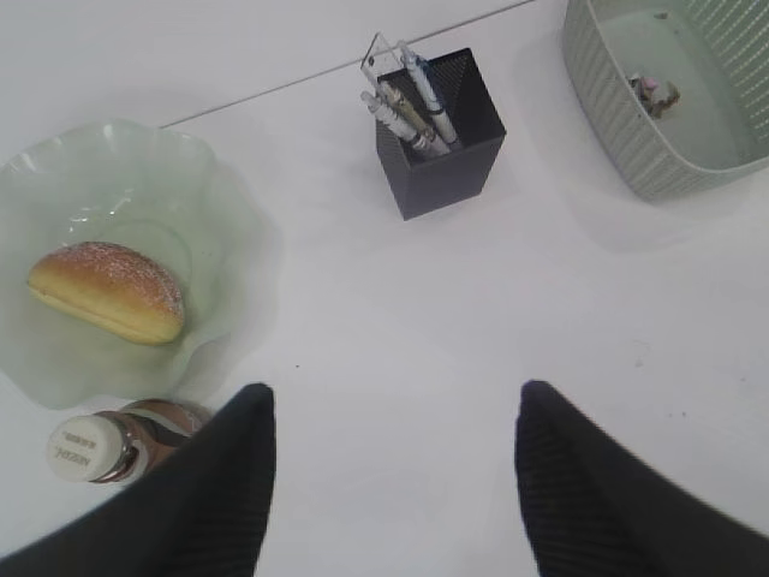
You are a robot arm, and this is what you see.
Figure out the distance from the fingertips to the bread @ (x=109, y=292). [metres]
I'd put it at 0.356 metres.
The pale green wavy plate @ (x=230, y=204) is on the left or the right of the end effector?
Confirmed: left.
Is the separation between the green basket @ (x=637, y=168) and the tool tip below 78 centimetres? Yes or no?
Yes
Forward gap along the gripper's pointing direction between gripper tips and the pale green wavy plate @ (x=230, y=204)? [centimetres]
34.7 centimetres along the approach axis.
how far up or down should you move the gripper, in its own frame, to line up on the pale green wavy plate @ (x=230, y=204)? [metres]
The gripper should go 0.046 metres down.
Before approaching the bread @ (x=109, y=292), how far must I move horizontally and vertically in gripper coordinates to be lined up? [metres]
Move 0.198 metres left and 0.093 metres down.
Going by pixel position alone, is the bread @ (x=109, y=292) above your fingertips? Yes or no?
Yes.
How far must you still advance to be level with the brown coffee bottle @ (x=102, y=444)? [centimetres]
That'd be 14.2 centimetres.
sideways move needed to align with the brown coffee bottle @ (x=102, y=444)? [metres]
Estimate: 0.143 metres left.
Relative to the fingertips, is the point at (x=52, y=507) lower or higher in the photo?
The point at (x=52, y=507) is lower in the photo.
